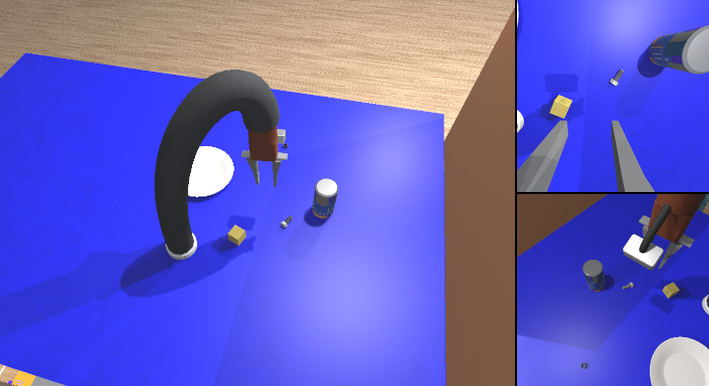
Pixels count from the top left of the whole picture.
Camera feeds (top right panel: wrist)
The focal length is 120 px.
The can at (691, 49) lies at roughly 7 inches from the camera.
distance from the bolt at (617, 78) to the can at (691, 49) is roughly 6 inches
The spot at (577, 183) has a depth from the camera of 17 inches.
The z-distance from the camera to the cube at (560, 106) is 11 inches.
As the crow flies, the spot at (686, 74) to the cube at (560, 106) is 13 inches.
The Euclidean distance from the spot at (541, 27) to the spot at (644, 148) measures 17 inches.
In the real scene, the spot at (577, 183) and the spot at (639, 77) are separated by 17 inches, point to point.
